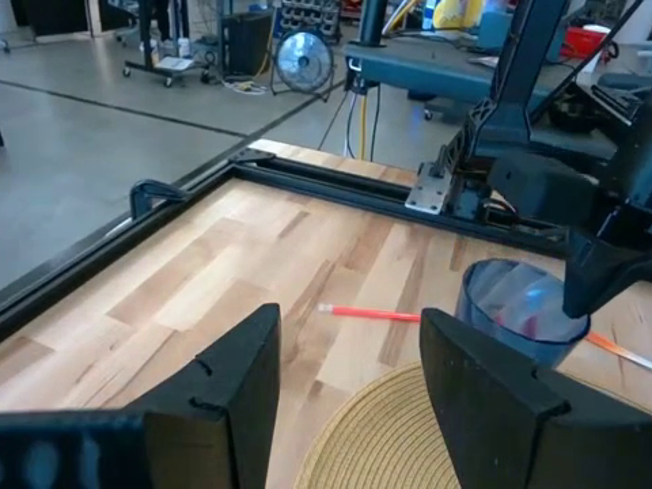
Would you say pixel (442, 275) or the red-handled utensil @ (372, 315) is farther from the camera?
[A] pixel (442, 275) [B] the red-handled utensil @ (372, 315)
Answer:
A
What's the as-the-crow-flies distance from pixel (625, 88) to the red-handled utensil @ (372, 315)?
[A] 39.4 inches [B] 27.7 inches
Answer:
A
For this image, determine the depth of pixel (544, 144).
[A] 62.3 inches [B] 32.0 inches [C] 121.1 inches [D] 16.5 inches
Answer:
B
